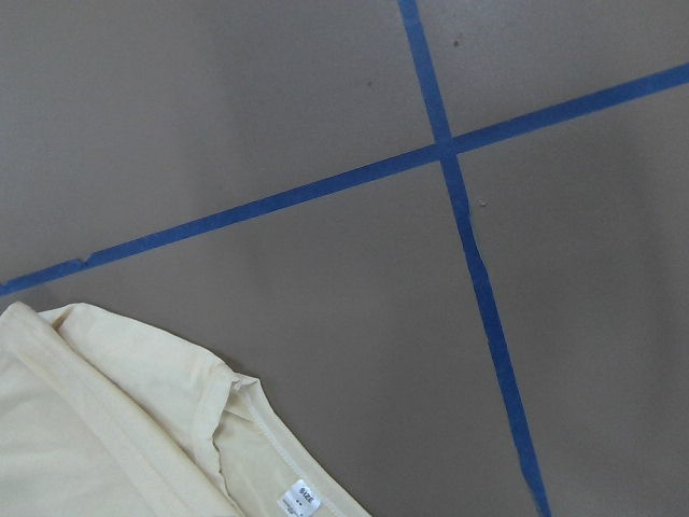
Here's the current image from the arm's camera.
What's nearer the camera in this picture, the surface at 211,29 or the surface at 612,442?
the surface at 612,442

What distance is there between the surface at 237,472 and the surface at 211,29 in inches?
about 11.4 in

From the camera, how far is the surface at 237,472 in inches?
about 12.8 in

